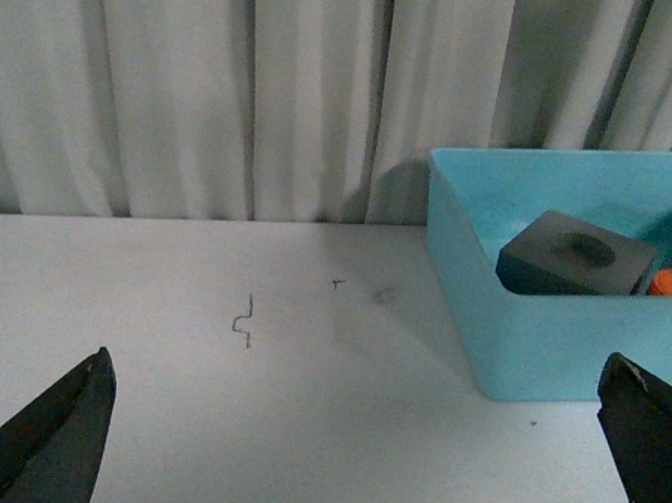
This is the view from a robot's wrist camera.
The side offset from the fingertips to the gray cube @ (562, 255) works out to 19.8 centimeters to the right.
Along the camera's viewing axis, the gray cube @ (562, 255) is 45.3 centimeters out.
